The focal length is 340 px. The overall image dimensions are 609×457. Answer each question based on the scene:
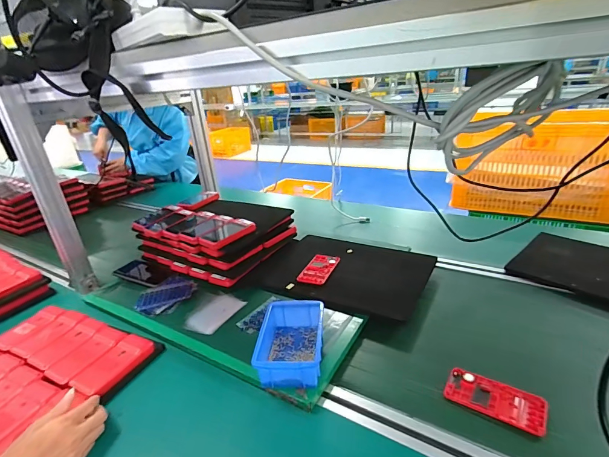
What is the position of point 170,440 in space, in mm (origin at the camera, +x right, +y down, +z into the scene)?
(-197, 310, 499)

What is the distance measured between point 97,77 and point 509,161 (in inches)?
69.88

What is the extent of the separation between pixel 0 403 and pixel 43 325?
18.7cm

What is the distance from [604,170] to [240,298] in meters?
1.674

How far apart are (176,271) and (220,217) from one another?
168mm

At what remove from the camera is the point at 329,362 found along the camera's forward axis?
541mm

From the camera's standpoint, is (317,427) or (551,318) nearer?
(317,427)

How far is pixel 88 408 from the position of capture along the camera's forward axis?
1.542 ft

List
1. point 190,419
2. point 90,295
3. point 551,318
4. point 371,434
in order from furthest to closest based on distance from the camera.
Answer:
point 90,295
point 551,318
point 190,419
point 371,434

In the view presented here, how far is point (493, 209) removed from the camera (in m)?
1.793

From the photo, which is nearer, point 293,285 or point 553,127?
point 293,285

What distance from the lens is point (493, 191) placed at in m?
1.758

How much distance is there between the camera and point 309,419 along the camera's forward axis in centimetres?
50.7

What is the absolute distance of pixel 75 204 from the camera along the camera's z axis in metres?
1.414

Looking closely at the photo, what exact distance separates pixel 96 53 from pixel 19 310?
0.653 meters

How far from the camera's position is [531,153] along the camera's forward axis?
1.605 meters

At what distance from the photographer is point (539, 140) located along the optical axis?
61.81 inches

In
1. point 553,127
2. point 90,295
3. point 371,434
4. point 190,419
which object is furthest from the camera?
point 553,127

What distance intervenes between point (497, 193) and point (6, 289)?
1977mm

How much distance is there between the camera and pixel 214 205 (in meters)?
1.003

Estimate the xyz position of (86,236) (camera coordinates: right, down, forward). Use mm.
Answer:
(-764, 29, 1194)

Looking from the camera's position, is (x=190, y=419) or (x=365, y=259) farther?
(x=365, y=259)

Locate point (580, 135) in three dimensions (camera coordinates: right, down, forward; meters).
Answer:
(1.166, -0.394, 1.435)
